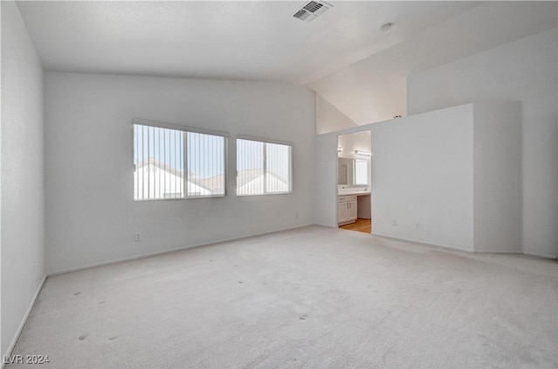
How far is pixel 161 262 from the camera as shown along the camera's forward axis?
3.71 metres

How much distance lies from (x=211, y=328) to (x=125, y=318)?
2.59ft

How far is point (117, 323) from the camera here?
2122 mm

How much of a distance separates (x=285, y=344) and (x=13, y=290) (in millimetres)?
2109

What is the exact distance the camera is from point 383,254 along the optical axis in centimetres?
407

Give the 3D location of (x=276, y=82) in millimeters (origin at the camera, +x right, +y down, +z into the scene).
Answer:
(-58, -2299, 5812)

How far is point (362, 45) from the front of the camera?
424 cm

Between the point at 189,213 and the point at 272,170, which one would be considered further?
the point at 272,170

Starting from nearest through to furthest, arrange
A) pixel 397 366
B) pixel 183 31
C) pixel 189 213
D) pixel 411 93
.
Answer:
1. pixel 397 366
2. pixel 183 31
3. pixel 189 213
4. pixel 411 93

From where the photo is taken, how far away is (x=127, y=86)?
12.5 ft

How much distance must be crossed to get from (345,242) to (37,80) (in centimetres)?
495

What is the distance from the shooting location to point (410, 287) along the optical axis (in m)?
2.79

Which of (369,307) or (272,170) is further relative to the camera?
(272,170)

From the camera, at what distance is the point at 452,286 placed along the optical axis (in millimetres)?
2797

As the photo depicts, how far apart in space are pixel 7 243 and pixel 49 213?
164 centimetres

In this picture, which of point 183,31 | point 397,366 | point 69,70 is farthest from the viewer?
point 69,70

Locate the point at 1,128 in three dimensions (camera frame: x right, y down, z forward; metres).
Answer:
(-1.93, -0.39, 1.79)

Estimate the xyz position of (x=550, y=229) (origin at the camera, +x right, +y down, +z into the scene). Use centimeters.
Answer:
(406, 67, 384)

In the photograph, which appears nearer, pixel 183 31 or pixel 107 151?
pixel 183 31

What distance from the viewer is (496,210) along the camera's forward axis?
13.6 feet

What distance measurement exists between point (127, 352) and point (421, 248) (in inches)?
171

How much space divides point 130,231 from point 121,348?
2374mm

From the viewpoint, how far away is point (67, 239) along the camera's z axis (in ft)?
11.1
